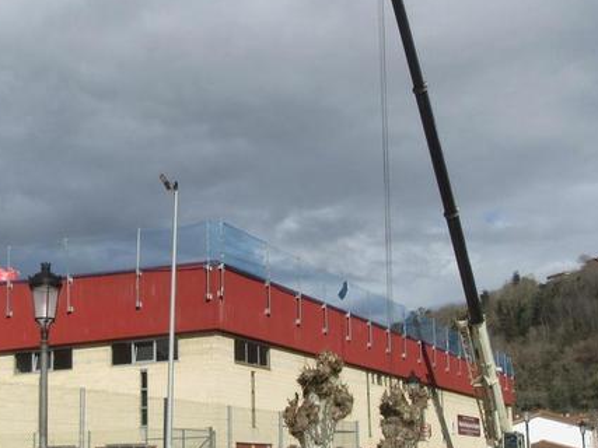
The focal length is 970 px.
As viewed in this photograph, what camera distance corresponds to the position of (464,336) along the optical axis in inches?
1929

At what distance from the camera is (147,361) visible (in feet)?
108

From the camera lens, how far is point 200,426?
30054 millimetres

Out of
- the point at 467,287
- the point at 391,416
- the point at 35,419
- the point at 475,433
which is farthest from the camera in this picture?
the point at 475,433

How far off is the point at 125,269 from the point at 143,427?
5.76 metres

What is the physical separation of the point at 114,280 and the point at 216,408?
656 centimetres

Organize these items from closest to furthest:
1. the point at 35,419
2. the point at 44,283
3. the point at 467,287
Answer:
the point at 44,283 < the point at 35,419 < the point at 467,287

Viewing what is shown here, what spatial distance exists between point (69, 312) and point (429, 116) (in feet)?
54.7

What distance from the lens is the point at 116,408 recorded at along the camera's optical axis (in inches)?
1270

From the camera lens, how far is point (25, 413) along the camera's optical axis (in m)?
30.9

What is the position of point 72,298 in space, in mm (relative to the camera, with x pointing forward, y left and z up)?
(34123, 8068, -2683)

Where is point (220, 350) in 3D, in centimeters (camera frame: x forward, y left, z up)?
(3185, 257, -415)

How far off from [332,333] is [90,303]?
10.9 meters

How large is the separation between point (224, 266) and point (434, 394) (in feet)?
76.7

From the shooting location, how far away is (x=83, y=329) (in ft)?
111

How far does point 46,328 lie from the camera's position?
1402 centimetres

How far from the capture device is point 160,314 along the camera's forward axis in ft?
107

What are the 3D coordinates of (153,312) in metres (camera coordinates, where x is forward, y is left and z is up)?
(32.71, 4.93, -3.02)

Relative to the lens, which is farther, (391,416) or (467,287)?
(467,287)

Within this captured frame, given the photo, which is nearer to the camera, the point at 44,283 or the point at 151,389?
the point at 44,283

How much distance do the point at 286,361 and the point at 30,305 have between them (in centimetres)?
964

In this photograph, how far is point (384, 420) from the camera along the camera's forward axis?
19868 millimetres
